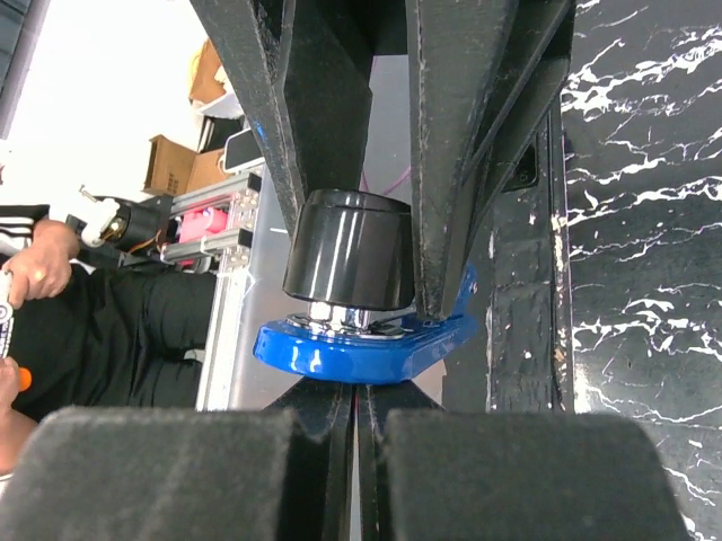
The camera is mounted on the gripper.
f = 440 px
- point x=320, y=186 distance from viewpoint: 11 cm.
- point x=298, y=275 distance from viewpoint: 10 cm.
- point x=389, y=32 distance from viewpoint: 12 cm.
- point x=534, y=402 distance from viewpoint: 44 cm.
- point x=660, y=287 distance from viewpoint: 40 cm.
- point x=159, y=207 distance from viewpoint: 94 cm.
